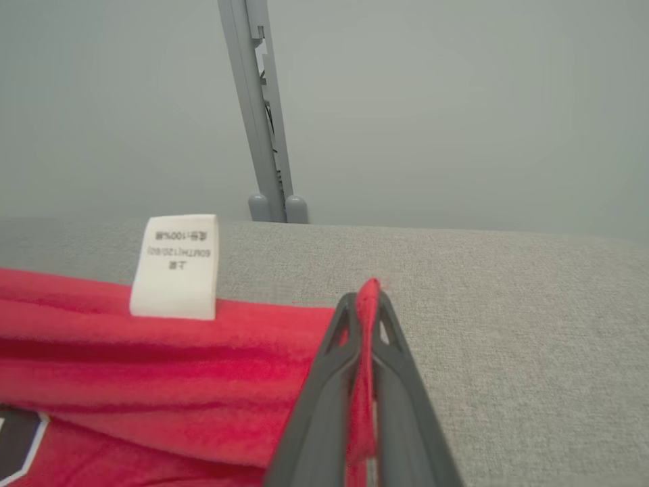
The vertical post at [259, 115] lies at roughly 22.3 inches from the camera.
Along the camera's viewing axis, the spot at pixel [83, 260] is 11.0 inches out.
Looking at the spot at pixel [524, 405] and the spot at pixel [631, 262], the camera sits closer to the spot at pixel [524, 405].
The camera is separated from the spot at pixel [406, 168] by 21.8 inches.
From the vertical post at [259, 115] to the spot at pixel [487, 273] it is 17.9 inches.
The spot at pixel [487, 273] is at a depth of 9.5 inches.
The distance separating the spot at pixel [631, 262] and the spot at pixel [560, 128] is roughly 12.1 inches.
The distance from the camera to the spot at pixel [560, 128] is 18.5 inches.
